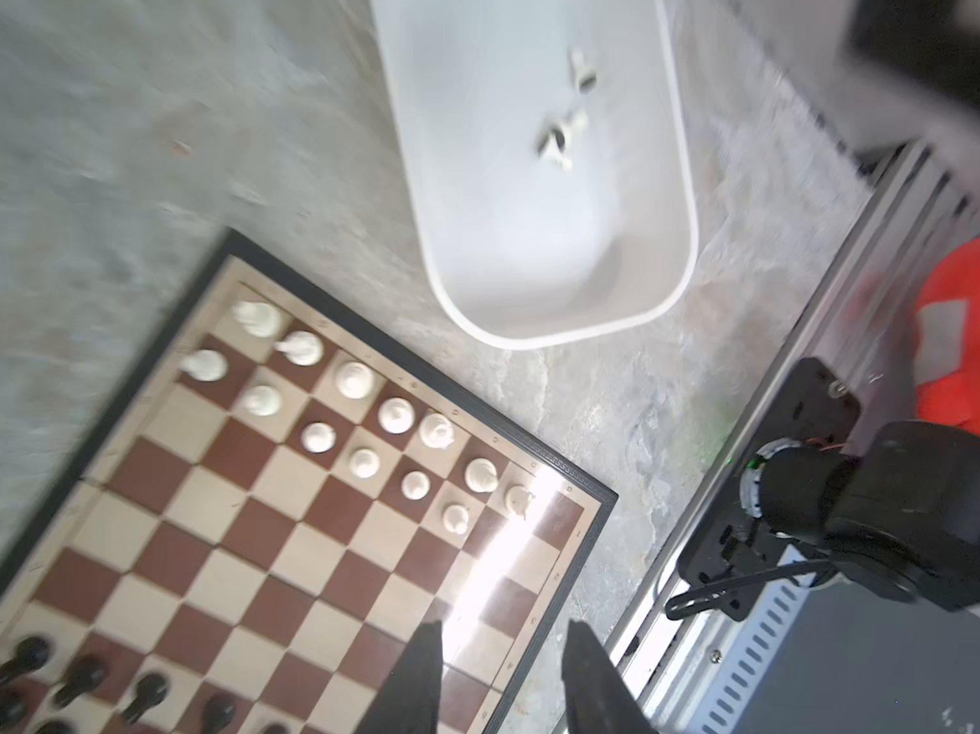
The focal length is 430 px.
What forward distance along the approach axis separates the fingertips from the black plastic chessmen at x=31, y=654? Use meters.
0.086 meters
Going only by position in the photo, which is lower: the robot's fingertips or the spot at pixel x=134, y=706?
the spot at pixel x=134, y=706
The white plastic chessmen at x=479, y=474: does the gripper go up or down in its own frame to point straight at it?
down
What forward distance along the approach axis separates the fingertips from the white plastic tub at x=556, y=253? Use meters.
0.253 meters
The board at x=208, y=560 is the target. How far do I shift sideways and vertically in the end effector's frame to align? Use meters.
0.163 meters left and 0.098 meters down
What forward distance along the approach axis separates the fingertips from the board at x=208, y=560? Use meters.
0.121 meters
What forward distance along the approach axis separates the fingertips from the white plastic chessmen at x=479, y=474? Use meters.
0.164 meters
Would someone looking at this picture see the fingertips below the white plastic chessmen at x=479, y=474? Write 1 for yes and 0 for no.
1
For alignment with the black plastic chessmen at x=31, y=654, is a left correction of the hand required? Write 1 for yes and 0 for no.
1
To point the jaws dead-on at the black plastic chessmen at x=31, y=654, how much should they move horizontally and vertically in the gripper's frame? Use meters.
0.243 meters left and 0.124 meters down
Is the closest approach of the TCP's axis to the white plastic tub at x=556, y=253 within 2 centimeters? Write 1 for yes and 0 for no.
0
